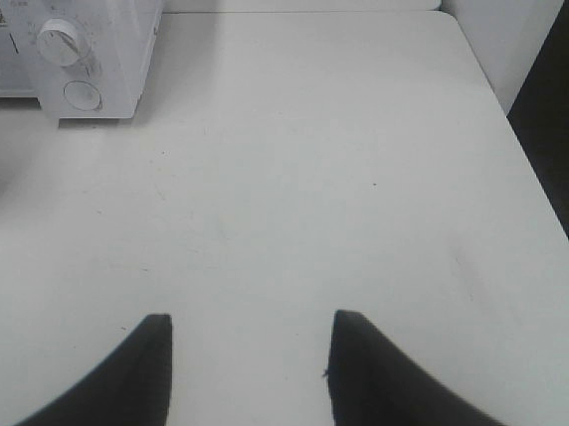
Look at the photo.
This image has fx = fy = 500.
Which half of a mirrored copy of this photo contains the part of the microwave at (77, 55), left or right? Right.
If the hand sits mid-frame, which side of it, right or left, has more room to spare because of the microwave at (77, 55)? Right.
